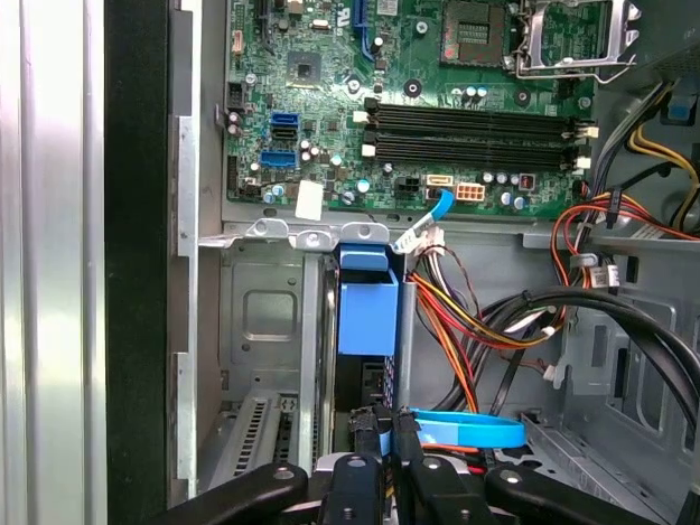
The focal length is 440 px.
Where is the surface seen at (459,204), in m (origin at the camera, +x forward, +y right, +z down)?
(0.304, 0.075, -0.040)

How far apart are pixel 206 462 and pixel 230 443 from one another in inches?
0.77

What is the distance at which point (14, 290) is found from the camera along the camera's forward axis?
0.992 feet

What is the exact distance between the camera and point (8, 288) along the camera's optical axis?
0.302 metres

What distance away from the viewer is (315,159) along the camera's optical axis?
0.959 feet

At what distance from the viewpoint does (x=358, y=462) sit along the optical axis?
11.5 centimetres

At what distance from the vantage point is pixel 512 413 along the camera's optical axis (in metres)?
0.334

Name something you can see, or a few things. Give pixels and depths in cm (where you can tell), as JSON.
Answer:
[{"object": "flat blue cable", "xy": [466, 431]}, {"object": "disk", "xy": [365, 317], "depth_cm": 16.1}]

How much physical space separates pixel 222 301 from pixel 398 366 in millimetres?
176

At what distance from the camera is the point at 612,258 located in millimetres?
276

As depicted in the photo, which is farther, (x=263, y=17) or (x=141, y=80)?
(x=263, y=17)

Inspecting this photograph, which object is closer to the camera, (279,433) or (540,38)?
(279,433)

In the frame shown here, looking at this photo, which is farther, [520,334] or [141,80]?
[520,334]

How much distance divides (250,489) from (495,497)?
5.8cm

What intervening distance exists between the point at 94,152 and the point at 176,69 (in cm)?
20.2

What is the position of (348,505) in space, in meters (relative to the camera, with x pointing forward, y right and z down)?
(0.091, 0.000, 0.050)

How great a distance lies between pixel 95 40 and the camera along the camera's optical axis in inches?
11.52

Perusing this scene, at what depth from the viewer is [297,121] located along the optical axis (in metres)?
0.286
